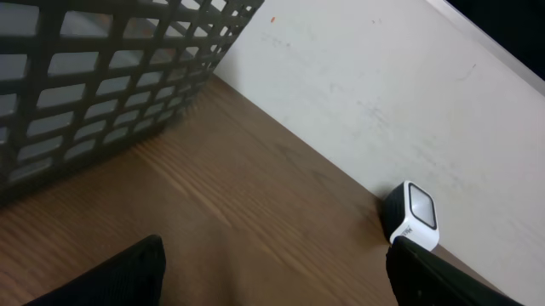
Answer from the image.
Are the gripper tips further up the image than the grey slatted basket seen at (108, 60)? No.
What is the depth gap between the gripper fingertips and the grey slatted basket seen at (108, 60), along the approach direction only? 3.9 in forward.
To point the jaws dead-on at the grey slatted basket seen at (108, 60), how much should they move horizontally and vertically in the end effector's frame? The alignment correction needed for the grey slatted basket seen at (108, 60) in the end effector's frame is 3.8 in left and 2.0 in up.
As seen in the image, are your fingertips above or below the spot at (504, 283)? The fingertips appear above the spot at (504, 283) in the image.
